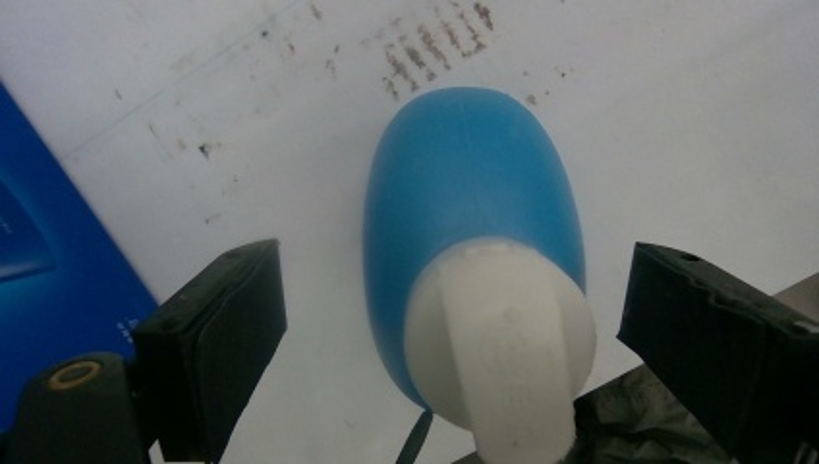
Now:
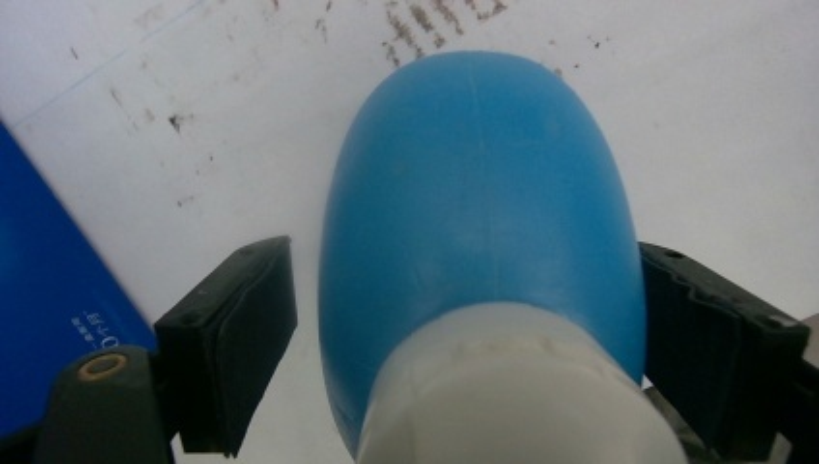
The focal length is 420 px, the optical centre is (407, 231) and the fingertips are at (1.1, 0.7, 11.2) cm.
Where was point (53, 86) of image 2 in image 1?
[98, 122]
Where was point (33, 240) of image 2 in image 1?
[81, 255]
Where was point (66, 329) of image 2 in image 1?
[111, 332]
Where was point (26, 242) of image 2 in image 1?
[75, 257]
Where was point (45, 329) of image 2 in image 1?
[94, 331]
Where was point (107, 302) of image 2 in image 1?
[144, 309]
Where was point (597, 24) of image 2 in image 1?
[562, 58]
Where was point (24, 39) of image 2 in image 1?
[76, 84]
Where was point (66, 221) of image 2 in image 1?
[106, 239]
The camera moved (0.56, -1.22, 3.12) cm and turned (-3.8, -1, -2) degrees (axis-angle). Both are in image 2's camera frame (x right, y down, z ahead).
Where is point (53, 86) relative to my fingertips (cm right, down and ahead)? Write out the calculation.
Same point in image 1: (98, 122)
Lens distortion: small
Without the rotation = (98, 122) rotated by (3.8, 1, 2) degrees = (107, 83)
Parallax in x = 107 - 53 = 54 px
Pixels from centre = 107 - 407 = -300 px
Depth = (focal length · move right - pixels from centre · move ahead) / parallax = (420 · 0.56 - (-300) · 3.12) / 54 = (235.2 - (-936)) / 54 = 1171.2 / 54 = 21.7 cm
Right of the camera ≈ -18.6 cm
Down from the camera ≈ -7.6 cm
From the fingertips = (right, down, depth) - fingertips = (-18.6, -7.6, 21.7) - (1.1, 0.7, 11.2) = (-19.7, -8.3, 10.5) cm
Would closing now pinch that exact spot? no
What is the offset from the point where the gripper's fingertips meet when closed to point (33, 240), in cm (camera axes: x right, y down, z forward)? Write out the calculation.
Same point in image 1: (81, 255)
Lens distortion: small
Without the rotation = (81, 255) rotated by (3.8, 1, 2) degrees = (93, 216)
Parallax in x = 93 - 33 = 60 px
Pixels from centre = 93 - 407 = -314 px
Depth = (focal length · move right - pixels from centre · move ahead) / parallax = (420 · 0.56 - (-314) · 3.12) / 60 = (235.2 - (-979.68)) / 60 = 1214.88 / 60 = 20.2 cm
Right of the camera ≈ -18.2 cm
Down from the camera ≈ 0.5 cm
From the fingertips = (right, down, depth) - fingertips = (-18.2, 0.5, 20.2) - (1.1, 0.7, 11.2) = (-19.3, -0.2, 9.0) cm
Would closing now pinch that exact spot? no
